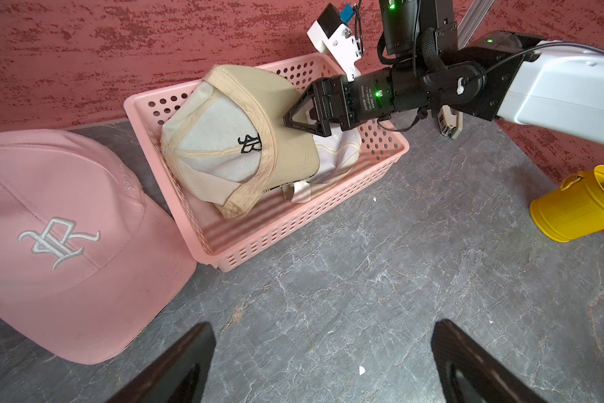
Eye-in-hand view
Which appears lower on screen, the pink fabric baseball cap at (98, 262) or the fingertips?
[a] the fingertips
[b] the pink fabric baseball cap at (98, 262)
[a] the fingertips
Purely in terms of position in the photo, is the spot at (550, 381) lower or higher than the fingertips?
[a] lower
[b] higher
[a] lower
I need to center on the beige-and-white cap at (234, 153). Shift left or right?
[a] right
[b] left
[b] left
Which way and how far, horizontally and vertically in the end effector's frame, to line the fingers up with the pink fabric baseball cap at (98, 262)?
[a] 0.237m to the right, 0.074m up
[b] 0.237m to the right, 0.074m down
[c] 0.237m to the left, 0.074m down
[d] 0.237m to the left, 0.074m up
[c] 0.237m to the left, 0.074m down
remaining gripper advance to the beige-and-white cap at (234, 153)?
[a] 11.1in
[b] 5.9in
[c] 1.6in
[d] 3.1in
[a] 11.1in
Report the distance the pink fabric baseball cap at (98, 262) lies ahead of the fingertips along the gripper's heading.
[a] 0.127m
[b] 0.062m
[a] 0.127m
